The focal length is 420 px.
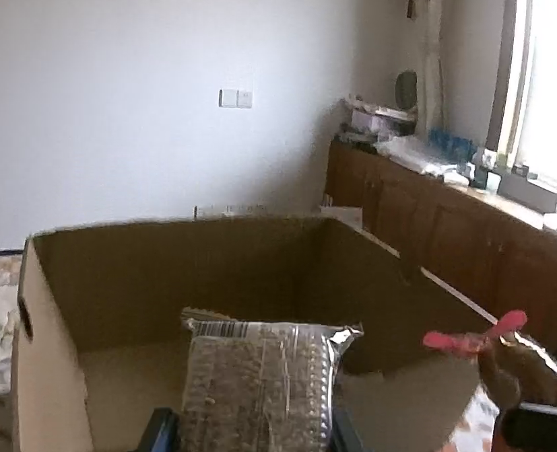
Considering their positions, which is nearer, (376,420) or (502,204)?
(376,420)

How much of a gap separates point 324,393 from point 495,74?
2.13 m

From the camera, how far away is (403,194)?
1870 mm

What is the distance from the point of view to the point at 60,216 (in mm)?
1785

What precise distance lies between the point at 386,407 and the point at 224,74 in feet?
6.40

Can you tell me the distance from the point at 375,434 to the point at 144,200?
1.91 m

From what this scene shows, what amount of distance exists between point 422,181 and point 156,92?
1.26 m

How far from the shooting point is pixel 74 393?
0.859ft

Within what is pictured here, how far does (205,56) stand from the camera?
185.7cm

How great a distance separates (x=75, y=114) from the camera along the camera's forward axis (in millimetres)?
1667

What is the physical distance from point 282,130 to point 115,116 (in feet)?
2.83

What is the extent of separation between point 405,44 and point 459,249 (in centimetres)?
139.3

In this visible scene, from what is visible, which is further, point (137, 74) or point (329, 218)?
point (137, 74)

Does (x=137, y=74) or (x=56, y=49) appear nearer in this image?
(x=56, y=49)

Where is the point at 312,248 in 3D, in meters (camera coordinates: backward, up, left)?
(-0.443, -0.024, -0.036)

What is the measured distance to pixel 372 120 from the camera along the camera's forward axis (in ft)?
6.87

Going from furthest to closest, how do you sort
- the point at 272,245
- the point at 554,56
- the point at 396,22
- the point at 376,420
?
the point at 396,22
the point at 554,56
the point at 272,245
the point at 376,420

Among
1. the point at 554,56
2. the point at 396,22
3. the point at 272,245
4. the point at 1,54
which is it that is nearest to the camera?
the point at 272,245

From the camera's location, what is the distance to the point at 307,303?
461 millimetres

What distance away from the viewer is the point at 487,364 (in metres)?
0.16

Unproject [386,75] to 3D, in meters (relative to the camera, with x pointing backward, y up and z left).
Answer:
(-2.342, 0.933, -0.651)

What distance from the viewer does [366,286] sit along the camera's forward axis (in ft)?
1.28

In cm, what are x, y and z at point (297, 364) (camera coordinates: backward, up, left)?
(-11.5, -4.0, -0.6)
